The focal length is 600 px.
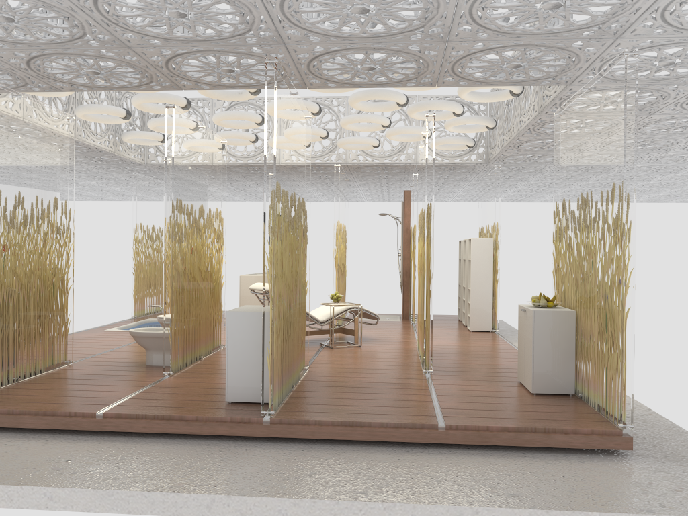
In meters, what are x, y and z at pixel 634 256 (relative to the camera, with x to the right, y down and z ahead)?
(1.98, -0.01, 4.06)

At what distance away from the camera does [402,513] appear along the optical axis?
324 cm

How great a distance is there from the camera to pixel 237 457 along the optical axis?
393cm

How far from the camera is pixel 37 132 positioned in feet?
18.4

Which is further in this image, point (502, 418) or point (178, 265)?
point (178, 265)

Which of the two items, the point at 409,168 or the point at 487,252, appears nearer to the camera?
the point at 487,252

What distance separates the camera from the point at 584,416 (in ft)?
14.6

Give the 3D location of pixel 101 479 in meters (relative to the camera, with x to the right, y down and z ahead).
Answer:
(-1.44, 1.31, 3.53)

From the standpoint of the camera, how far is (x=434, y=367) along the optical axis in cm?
630

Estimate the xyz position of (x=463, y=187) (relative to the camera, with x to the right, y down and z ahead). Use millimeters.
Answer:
(2767, -1645, 13825)

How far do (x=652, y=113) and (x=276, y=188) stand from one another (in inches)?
184

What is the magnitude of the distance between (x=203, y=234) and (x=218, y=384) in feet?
6.24

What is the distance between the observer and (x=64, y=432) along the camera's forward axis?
4452 mm

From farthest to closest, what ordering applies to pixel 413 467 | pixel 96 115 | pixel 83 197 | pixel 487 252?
1. pixel 83 197
2. pixel 487 252
3. pixel 96 115
4. pixel 413 467

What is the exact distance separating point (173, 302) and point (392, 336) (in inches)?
153

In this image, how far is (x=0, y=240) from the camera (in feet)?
16.7

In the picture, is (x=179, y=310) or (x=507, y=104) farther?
(x=507, y=104)

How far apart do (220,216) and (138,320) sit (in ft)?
13.7

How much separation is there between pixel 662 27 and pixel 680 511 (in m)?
3.15

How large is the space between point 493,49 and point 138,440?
396 cm

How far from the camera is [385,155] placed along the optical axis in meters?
10.6

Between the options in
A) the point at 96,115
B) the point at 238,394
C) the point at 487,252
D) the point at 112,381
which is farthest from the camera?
the point at 487,252

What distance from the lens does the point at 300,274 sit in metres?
5.50
